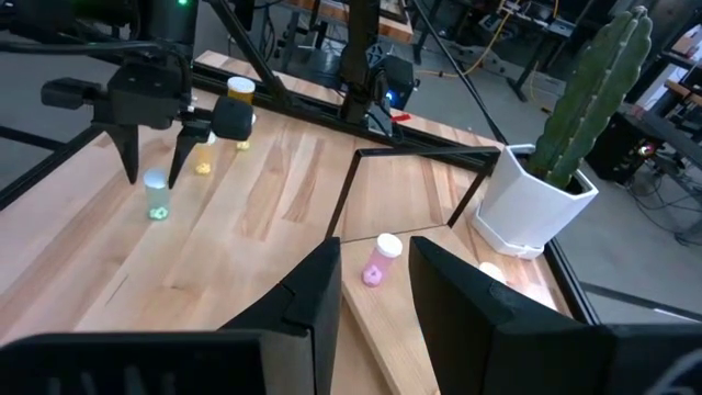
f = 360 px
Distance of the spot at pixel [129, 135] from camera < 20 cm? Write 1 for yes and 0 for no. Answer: 0
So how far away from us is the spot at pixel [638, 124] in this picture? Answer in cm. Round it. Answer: Approximately 289 cm.
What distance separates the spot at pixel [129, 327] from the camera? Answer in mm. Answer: Approximately 323 mm.
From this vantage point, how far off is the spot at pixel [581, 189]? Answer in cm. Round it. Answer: Approximately 52 cm.
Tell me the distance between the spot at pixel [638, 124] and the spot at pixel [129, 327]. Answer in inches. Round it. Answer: Approximately 146 in.
